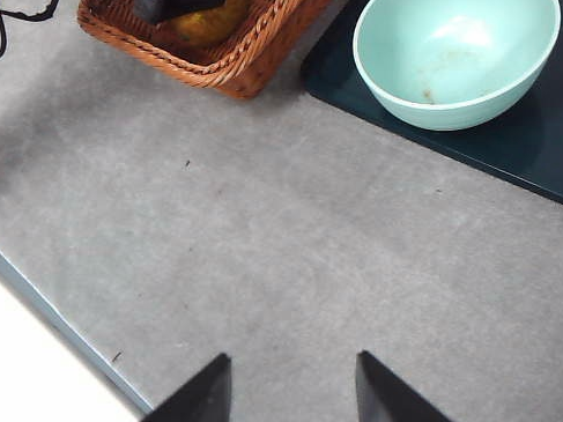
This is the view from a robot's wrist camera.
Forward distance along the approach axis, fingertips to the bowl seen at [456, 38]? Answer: I'd say 0.298 m.
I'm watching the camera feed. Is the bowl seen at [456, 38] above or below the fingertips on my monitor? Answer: The bowl seen at [456, 38] appears above the fingertips in the shot.
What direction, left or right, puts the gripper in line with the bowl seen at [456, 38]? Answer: Right, I think.
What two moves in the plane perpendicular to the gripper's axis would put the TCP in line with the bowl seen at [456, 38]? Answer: The gripper should go 0.117 m to the right and 0.074 m up.
